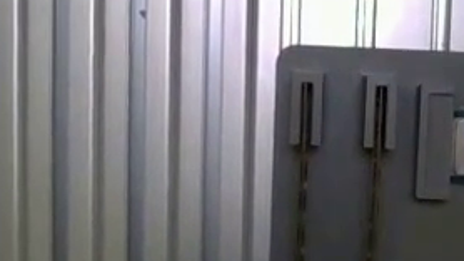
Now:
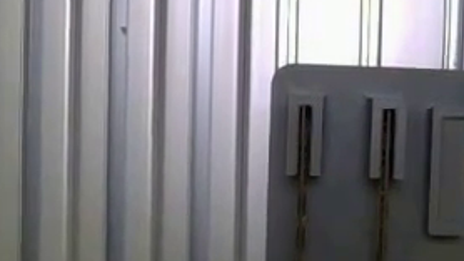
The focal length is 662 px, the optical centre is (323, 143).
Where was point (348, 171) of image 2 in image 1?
[345, 142]
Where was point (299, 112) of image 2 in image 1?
[301, 88]
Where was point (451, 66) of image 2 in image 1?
[439, 47]
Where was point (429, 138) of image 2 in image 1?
[418, 112]
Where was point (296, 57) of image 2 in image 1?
[298, 39]
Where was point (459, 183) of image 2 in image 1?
[444, 152]
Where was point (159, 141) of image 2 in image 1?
[175, 114]
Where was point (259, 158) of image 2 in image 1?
[265, 129]
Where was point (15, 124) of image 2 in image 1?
[46, 99]
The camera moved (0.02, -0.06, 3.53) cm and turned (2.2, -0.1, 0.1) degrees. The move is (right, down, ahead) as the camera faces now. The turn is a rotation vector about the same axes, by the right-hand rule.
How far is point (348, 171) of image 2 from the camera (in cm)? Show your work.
Match in image 1: (345, 142)
Lens distortion: small
Corrected for the turn = (345, 142) rotated by (-2.2, 0.1, -0.1) degrees = (346, 167)
Parallax in y = 167 − 171 = -4 px, too small to triangulate
Depth by eye ≈ 30.3 cm
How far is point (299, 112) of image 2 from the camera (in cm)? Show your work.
Match in image 1: (301, 88)
Lens distortion: small
Corrected for the turn = (301, 88) rotated by (-2.2, 0.1, -0.1) degrees = (302, 114)
Parallax in x = 302 − 299 = 3 px, too small to triangulate
Depth by eye ≈ 28.4 cm
